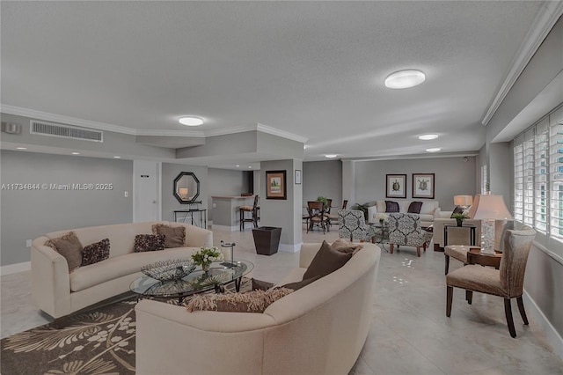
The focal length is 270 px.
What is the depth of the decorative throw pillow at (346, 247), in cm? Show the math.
Endpoints: (332, 243), (359, 250)
Real size ≈ 27.5 cm
Size in pixels = sqrt((359 - 332)^2 + (250 - 243)^2) = 28 px
Distance from the camera = focal length * real size / size in pixels = 270 * 27.5 / 28 = 265.2 cm
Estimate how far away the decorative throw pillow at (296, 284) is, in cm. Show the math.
Endpoints: (277, 288), (320, 277)
Real size ≈ 30.5 cm
Size in pixels = sqrt((320 - 277)^2 + (288 - 277)^2) = 44 px
Distance from the camera = focal length * real size / size in pixels = 270 * 30.5 / 44 = 187.2 cm
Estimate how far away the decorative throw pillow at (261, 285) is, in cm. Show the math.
Endpoints: (251, 279), (274, 285)
Real size ≈ 22.5 cm
Size in pixels = sqrt((274 - 251)^2 + (285 - 279)^2) = 24 px
Distance from the camera = focal length * real size / size in pixels = 270 * 22.5 / 24 = 253.1 cm
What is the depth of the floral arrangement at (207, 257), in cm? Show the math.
Endpoints: (196, 265), (215, 247)
Real size ≈ 30.4 cm
Size in pixels = sqrt((215 - 196)^2 + (265 - 247)^2) = 26 px
Distance from the camera = focal length * real size / size in pixels = 270 * 30.4 / 26 = 315.7 cm
